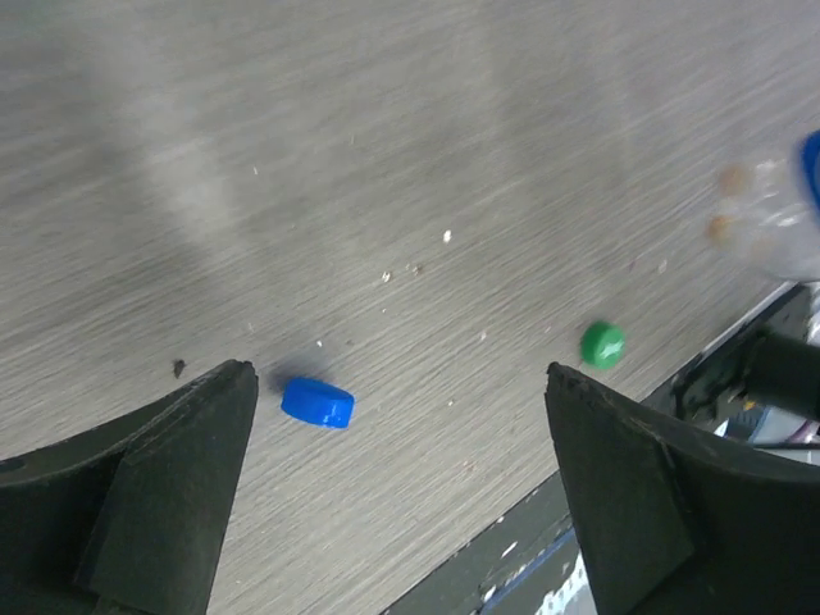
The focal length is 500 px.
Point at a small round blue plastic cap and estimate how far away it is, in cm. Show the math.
Pixel: (314, 402)
Edges: (285, 392), (351, 414)
Size in pixels = √((351 − 285)² + (414 − 392)²) = 70 px
Real size ≈ 2.8 cm
Distance = focal length × real size ÷ size in pixels = 500 × 2.8 ÷ 70 = 20.0 cm
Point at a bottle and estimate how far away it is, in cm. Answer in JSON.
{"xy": [747, 224], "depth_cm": 25.1}
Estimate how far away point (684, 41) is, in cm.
29.9
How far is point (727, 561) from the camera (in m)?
0.066
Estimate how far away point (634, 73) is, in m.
0.284
